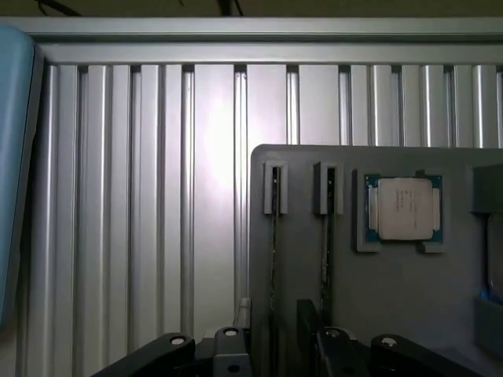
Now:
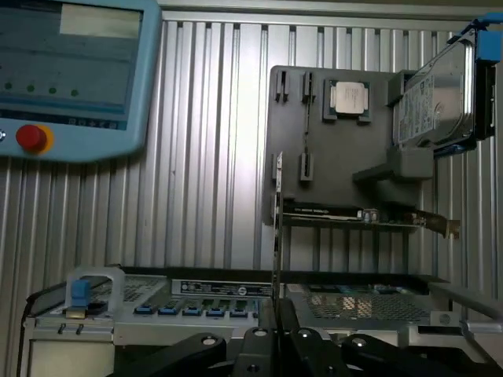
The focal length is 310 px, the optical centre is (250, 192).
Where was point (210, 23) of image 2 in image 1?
[138, 66]
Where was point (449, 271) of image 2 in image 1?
out of view
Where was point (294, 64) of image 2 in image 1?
[297, 132]
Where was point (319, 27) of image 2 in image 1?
[341, 66]
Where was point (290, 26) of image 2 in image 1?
[287, 65]
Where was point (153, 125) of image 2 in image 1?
[39, 261]
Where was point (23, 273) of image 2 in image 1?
out of view
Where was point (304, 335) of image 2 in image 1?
on the gripper
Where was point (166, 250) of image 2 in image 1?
out of view
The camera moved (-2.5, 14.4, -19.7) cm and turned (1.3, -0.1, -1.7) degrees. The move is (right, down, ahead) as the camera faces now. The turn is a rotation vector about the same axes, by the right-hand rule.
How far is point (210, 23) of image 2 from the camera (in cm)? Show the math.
In image 1: (138, 66)
Lens distortion: small
With the camera's turn undone = (138, 66) rotated by (-1.3, 0.1, 1.7) degrees = (143, 71)
Shift in x = 143 - 210 = -67 px
Pixels from centre = 143 - 250 = -107 px
Depth = (focal length * move right - pixels from centre * move ahead) / shift = (310 * (-2.5) - (-107) * (-19.7)) / (-67) = (-775 - 2107.9) / (-67) = -2882.9 / (-67) = 43.0 cm
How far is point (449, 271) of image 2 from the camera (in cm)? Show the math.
In image 1: out of view, so can't triangulate
Estimated depth ~ 41.4 cm
